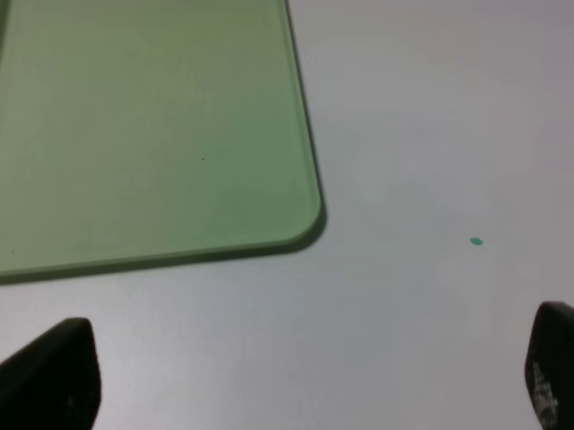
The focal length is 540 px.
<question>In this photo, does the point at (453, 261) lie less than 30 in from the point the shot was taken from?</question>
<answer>yes</answer>
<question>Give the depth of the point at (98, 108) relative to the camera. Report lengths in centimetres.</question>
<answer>44.8 cm</answer>
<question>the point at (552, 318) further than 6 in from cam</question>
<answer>no</answer>
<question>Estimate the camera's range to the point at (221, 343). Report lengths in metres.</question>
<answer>0.350 m</answer>
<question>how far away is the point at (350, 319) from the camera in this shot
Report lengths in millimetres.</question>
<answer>359 mm</answer>
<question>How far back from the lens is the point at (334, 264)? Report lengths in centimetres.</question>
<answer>37.9 cm</answer>
